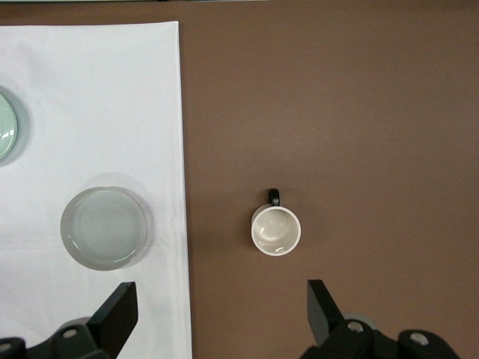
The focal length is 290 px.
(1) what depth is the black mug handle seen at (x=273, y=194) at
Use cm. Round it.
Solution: 60 cm
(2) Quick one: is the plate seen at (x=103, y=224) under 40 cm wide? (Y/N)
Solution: Y
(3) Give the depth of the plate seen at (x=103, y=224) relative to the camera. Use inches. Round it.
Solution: 25 in
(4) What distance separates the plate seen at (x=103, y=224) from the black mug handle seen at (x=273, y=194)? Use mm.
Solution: 377 mm
